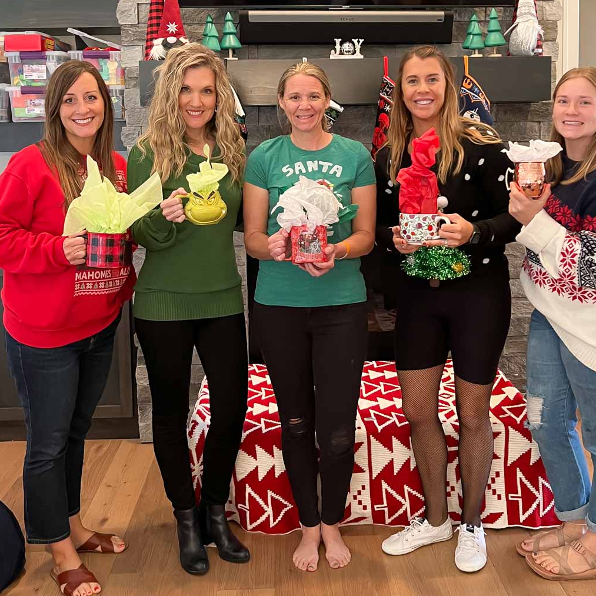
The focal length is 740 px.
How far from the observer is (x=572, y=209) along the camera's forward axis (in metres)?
1.89

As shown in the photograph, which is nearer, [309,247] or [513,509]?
[309,247]

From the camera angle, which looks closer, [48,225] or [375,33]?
[48,225]

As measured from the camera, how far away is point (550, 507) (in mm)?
2366

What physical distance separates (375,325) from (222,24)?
148cm

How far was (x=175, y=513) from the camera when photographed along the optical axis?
7.31 feet

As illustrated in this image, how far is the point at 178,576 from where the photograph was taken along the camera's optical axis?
2.17m

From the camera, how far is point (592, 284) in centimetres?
187

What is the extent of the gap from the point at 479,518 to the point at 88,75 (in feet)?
5.58

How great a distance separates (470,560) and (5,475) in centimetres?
185

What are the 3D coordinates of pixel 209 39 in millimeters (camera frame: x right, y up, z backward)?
(-354, 1032, -2983)

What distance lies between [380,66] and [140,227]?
1481 millimetres

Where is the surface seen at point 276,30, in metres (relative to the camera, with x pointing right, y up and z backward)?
(-0.09, 1.09, -3.04)

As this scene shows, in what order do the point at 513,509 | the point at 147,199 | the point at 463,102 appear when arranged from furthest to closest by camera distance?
1. the point at 463,102
2. the point at 513,509
3. the point at 147,199

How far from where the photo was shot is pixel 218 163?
194 cm

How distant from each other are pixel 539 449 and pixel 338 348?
698mm

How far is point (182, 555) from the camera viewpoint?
2.20 meters

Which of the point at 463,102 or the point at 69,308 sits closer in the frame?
the point at 69,308

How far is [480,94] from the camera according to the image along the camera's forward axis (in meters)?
2.89

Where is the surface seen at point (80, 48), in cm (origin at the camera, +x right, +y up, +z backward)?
(-106, 122, -368)

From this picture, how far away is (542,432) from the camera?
6.89ft

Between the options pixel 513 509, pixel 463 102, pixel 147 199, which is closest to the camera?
pixel 147 199

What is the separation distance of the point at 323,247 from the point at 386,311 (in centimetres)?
162
